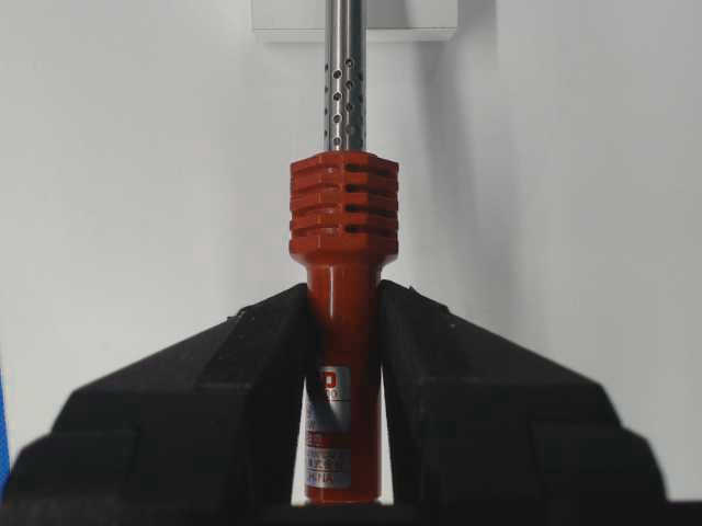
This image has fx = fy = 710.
The spot at pixel (x=457, y=433) is how far from the camera (inches)?
3 in.
Camera-to-spot at pixel (x=99, y=101) range (inches)?
9 in.
Estimate the distance that separates the spot at pixel (x=77, y=153) and the spot at pixel (x=457, y=433). (Unit: inches)
7 in.
